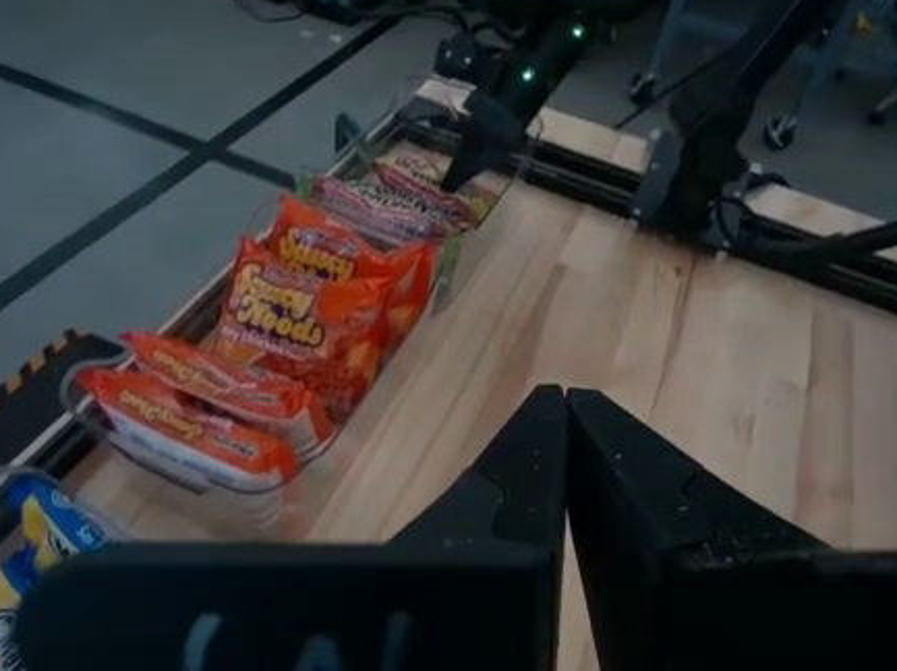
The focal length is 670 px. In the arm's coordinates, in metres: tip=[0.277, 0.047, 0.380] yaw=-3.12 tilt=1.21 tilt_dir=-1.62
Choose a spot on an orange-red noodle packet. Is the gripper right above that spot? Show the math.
Orange-red noodle packet: at (255, 394)
Spot straight below the gripper: below the picture
Error right in the picture ≈ -0.132 m
Error up in the picture ≈ 0.214 m
Picture right, in the arm's axes = (cos(yaw), sin(yaw)) = (cos(-3.12), sin(-3.12)) = (-1.000, -0.022)
Picture up, in the arm's axes = (-sin(yaw), cos(yaw)) = (0.022, -1.000)
Move = error right × picture right + error up × picture up = -0.132 × (-1.000, -0.022) + 0.214 × (0.022, -1.000) = (0.137, -0.211) m
New position = tip + move = (0.277, 0.047) + (0.137, -0.211) = (0.414, -0.164) m
Distance to move = √(0.137² + (-0.211)²) = 0.252 m
Lined up (within 0.02 m)? 0.252 ≥ 0.02, so no
